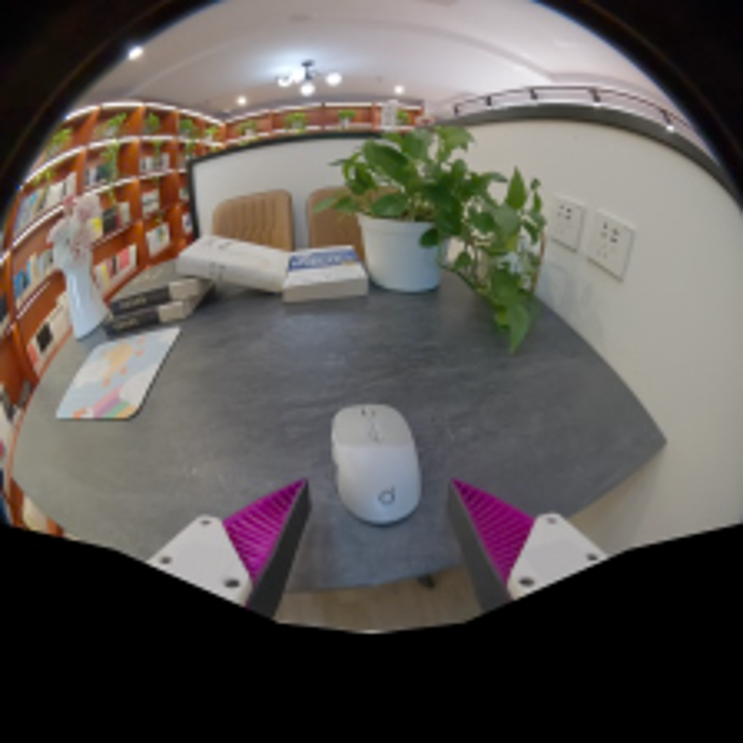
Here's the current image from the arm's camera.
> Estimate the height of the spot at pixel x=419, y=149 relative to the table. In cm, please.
24.3 centimeters
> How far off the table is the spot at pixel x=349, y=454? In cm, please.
3.6 centimeters
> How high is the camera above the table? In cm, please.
20.8 centimeters
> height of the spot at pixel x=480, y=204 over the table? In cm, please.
17.3 centimeters
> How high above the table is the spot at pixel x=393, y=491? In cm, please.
2.2 centimeters
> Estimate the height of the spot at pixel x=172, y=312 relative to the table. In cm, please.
1.7 centimeters
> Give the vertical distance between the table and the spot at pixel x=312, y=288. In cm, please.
2.0 centimeters
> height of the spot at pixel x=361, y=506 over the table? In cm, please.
1.6 centimeters
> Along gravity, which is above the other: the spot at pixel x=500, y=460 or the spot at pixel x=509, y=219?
the spot at pixel x=509, y=219
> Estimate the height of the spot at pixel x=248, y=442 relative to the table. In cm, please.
0.0 centimeters
